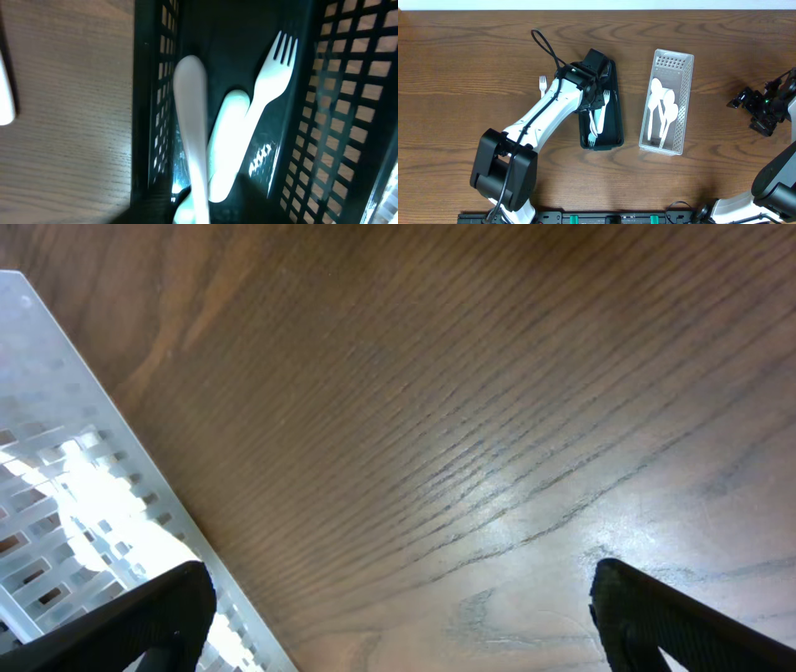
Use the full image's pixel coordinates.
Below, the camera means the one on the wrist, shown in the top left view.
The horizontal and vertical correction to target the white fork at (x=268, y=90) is 56 millimetres to the right and 17 millimetres up.
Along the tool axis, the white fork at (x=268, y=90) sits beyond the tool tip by 82 millimetres.
